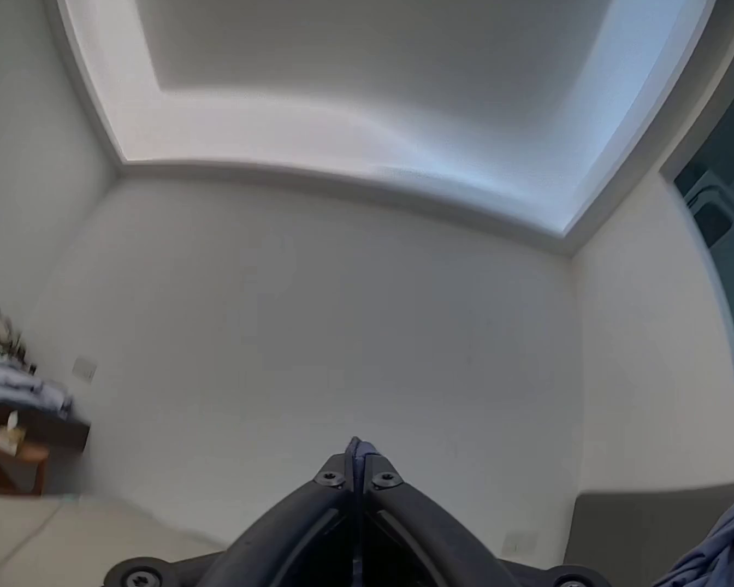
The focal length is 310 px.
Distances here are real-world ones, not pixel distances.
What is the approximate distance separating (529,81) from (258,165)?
1547 mm

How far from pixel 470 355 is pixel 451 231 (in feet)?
2.40

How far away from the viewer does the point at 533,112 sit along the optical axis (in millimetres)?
1290

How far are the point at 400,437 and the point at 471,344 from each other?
533 mm

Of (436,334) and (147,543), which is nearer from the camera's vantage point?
(147,543)

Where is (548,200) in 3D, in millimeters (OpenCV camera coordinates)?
(1140, -611, 1712)

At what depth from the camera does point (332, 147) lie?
1.76m

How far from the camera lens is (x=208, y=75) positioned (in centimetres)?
139.9

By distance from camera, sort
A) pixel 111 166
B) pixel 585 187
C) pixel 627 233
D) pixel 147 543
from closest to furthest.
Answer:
pixel 147 543
pixel 627 233
pixel 585 187
pixel 111 166

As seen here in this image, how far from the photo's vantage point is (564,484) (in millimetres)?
1046

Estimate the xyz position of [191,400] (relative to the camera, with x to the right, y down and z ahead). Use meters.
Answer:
(-0.747, 0.444, 1.134)

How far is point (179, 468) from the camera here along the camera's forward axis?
0.98 m

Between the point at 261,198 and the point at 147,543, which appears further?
the point at 261,198

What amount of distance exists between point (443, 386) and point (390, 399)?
23.5 cm

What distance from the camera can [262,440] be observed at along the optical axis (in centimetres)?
108.8

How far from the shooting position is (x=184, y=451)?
1.02 metres

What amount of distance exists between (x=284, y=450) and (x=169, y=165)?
193.4 centimetres

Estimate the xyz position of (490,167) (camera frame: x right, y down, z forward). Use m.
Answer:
(0.720, -0.749, 1.657)

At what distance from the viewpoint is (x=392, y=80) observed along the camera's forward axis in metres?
1.34

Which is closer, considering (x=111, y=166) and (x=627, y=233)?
(x=627, y=233)

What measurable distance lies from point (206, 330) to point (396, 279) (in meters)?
0.93

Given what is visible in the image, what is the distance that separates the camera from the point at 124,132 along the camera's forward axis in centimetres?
169.0

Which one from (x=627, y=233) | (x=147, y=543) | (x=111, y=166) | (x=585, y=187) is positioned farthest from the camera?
(x=111, y=166)
